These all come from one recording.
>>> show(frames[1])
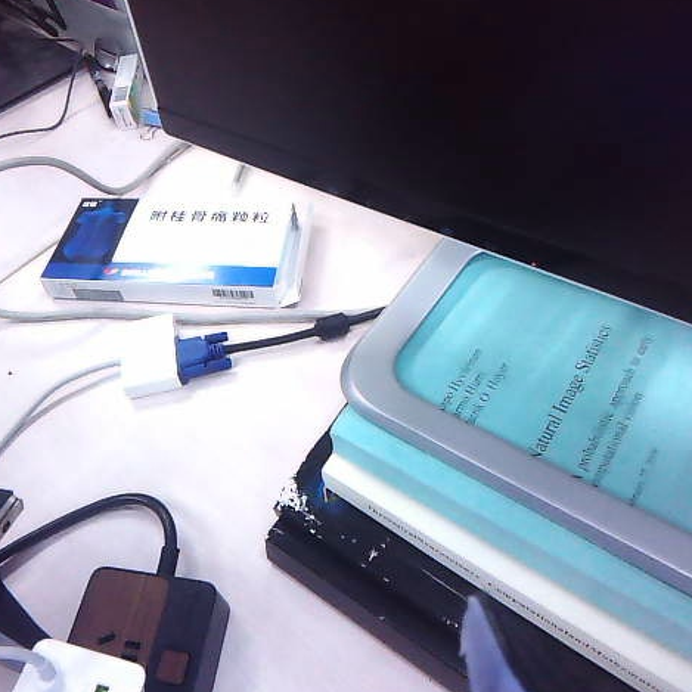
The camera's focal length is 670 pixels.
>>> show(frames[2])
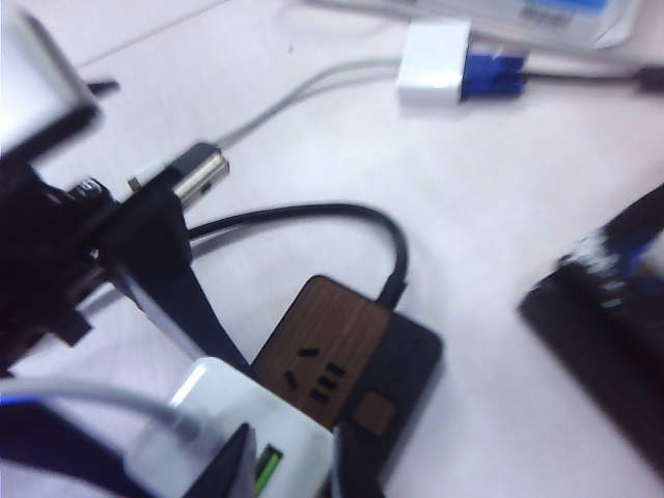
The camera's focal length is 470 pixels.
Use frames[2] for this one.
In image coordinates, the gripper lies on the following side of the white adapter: left.
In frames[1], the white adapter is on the left.
